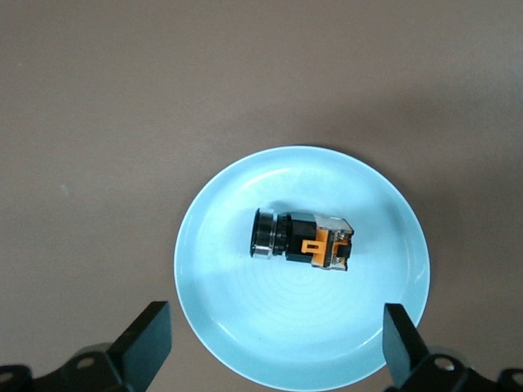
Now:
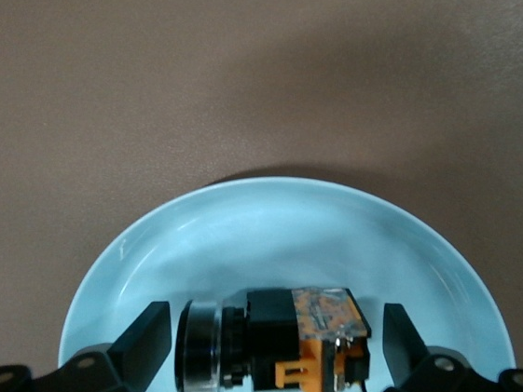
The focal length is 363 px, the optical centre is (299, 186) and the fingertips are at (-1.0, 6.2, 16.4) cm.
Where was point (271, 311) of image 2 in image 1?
[302, 217]
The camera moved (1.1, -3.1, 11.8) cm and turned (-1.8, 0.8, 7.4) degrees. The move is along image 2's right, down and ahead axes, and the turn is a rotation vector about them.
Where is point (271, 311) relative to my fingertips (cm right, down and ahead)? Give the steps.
In image 1: (302, 217)
Lens distortion: small
With the camera's turn undone = (302, 217) rotated by (1.8, -0.8, -7.4) degrees = (300, 205)
Disparity in y = 205 - 311 = -106 px
Pixels from centre = 205 - 186 = 19 px
Depth = (focal length · move down - pixels from centre · move ahead) / disparity = (363 · (-3.1) - 19 · 11.8) / (-106) = (-1125.3 - 224.2) / (-106) = -1349.5 / (-106) = 12.7 cm
Right of the camera = (x - centre x) · depth / focal length = (271 - 299) · 12.7 / 363 = -1.0 cm
Down from the camera = (y - centre y) · depth / focal length = (311 - 186) · 12.7 / 363 = 4.4 cm
Offset = (right, down, depth) - fingertips = (-1.0, 4.4, 12.7) - (-1.0, 6.2, 16.4) = (0.0, -1.8, -3.7) cm
Between the fingers? no
